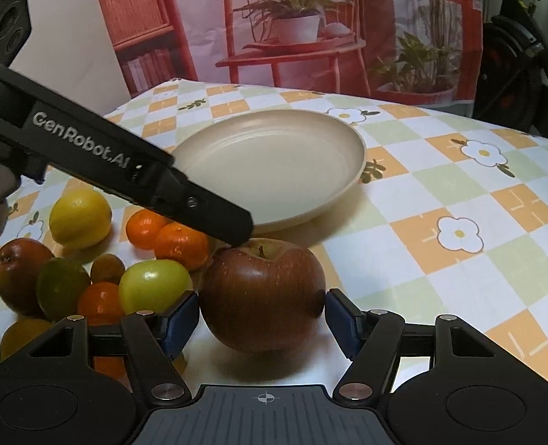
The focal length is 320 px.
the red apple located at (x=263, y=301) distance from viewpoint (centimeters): 12.4
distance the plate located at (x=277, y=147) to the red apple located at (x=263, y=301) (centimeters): 23.3
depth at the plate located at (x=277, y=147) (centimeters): 32.9
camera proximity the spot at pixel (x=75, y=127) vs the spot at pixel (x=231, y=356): spot at pixel (x=75, y=127)
